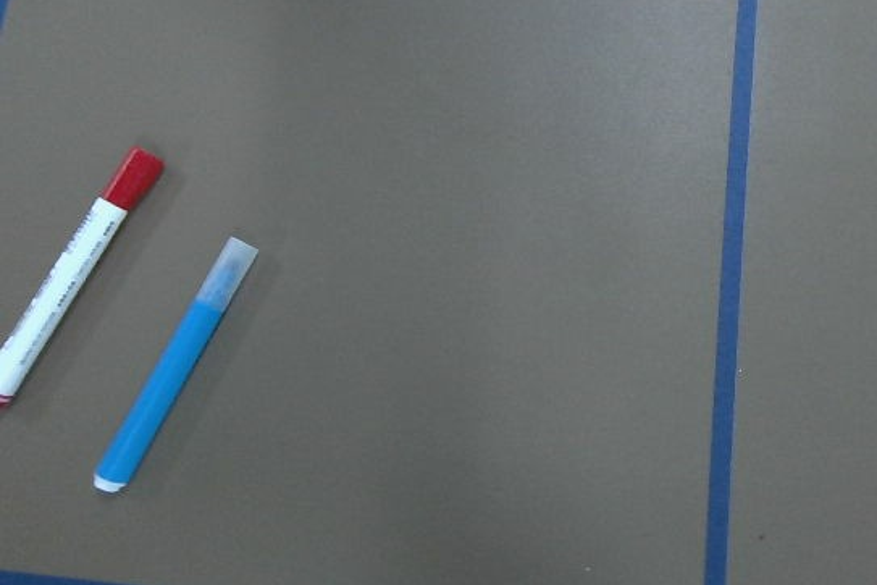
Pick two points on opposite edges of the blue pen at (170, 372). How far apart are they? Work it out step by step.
Physical size ~ 13.2 cm
Edge pixels: (104, 490), (244, 243)
Apparent size = sqrt((244 - 104)**2 + (490 - 243)**2) = 284 px
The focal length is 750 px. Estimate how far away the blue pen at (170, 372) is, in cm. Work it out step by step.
Depth = focal length * physical size / apparent size = 750 * 13.2 / 284 = 34.9 cm
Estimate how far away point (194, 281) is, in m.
0.38
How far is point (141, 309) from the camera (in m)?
0.37
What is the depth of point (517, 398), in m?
0.36
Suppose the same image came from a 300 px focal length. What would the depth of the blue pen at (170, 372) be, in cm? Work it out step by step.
Depth = focal length * physical size / apparent size = 300 * 13.2 / 284 = 13.9 cm
